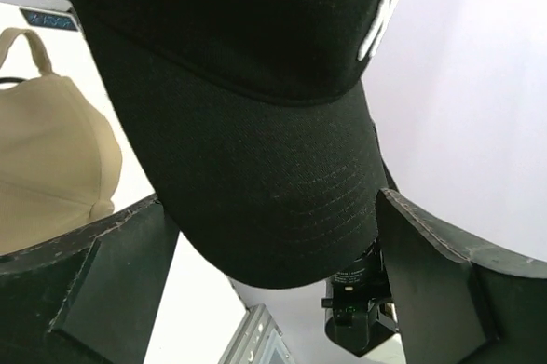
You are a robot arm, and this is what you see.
> Which of the black hat at pixel <233, 39> or the tan cap at pixel <61, 155> survives longer if the picture is cropped downward from its top?
the tan cap
> By the rule that equal-sized things look smaller with distance, which of two equal-sized objects at these positions would seem smallest, the black hat at pixel <233, 39> or the tan cap at pixel <61, 155>?
the tan cap
> Judging sizes from this photo as if everything were the same distance away, would you underestimate or overestimate the size of the black hat at pixel <233, 39> relative to the adjustable strap at pixel <40, 56>?
overestimate
> Which direction, right or left, would the black hat at pixel <233, 39> need to go to end up on the other side of the adjustable strap at pixel <40, 56> as seen by the camera?
left
> A point further along the ray from the adjustable strap at pixel <40, 56> past the black hat at pixel <233, 39> lies on which side of the black hat at pixel <233, 39>, left or right?
right
> In a top-to-bottom list of what's in the photo, would the tan cap at pixel <61, 155> be placed after the adjustable strap at pixel <40, 56>?
yes
